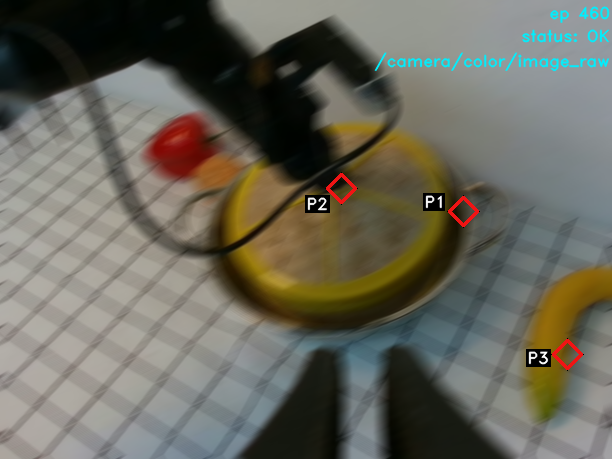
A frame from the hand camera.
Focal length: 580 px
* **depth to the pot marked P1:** 564 mm
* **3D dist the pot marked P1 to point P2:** 124 mm
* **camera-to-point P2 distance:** 552 mm
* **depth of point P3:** 502 mm
